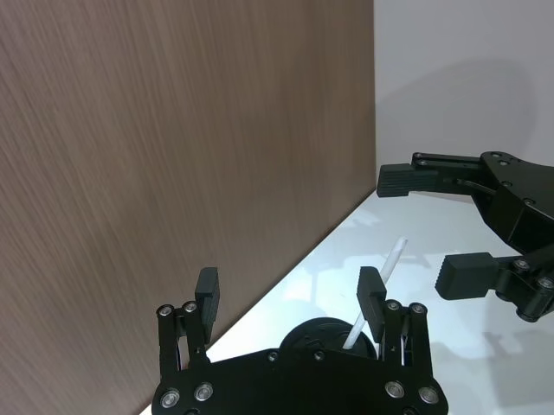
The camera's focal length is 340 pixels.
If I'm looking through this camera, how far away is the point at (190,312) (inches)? 5.8 in
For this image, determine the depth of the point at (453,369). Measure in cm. 37.6 cm
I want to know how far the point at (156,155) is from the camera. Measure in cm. 33.2 cm
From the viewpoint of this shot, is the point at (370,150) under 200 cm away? yes
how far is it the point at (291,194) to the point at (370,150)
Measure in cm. 28.2 cm
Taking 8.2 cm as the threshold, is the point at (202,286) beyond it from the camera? yes
